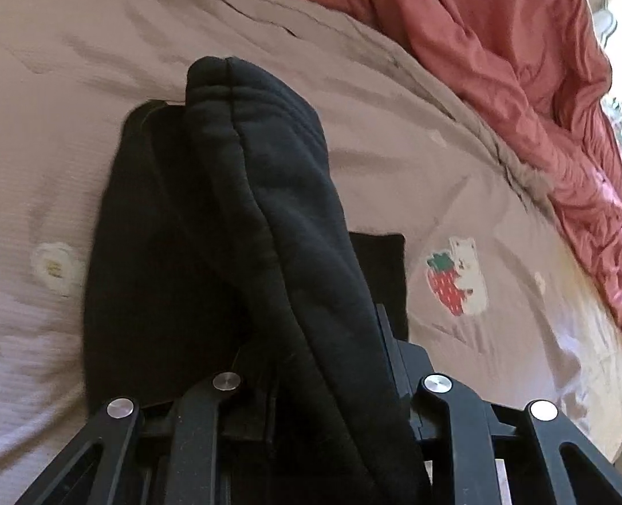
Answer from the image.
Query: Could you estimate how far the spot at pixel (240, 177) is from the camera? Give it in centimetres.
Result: 9.2
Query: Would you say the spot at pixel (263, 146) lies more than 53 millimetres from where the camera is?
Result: Yes.
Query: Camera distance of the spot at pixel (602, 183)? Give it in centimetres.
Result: 61.6
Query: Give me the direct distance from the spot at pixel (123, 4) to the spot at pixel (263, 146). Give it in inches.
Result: 13.4
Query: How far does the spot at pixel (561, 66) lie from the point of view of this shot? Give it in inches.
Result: 21.6
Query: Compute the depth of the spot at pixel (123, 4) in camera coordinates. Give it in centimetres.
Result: 26.5
